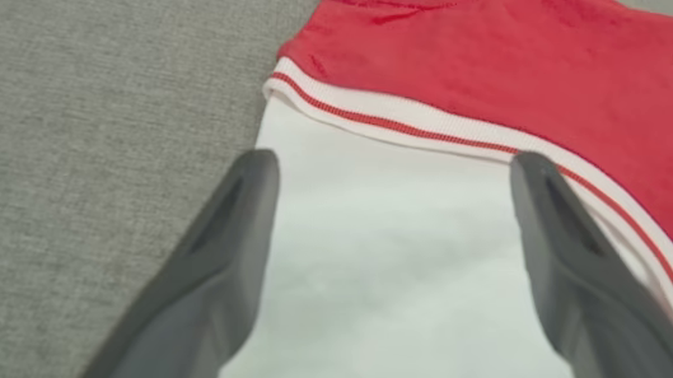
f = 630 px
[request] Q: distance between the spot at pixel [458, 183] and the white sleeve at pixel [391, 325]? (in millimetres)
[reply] approx 48 millimetres
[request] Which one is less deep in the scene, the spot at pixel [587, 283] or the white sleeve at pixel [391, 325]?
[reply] It looks like the spot at pixel [587, 283] is nearer.
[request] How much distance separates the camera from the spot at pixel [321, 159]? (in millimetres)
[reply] It's roughly 186 millimetres from the lens.
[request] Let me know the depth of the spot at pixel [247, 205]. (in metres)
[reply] I'd say 0.093 metres.
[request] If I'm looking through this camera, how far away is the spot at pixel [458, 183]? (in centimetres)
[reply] 18.3 centimetres from the camera.
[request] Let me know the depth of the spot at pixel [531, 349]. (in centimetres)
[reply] About 15.7 centimetres.
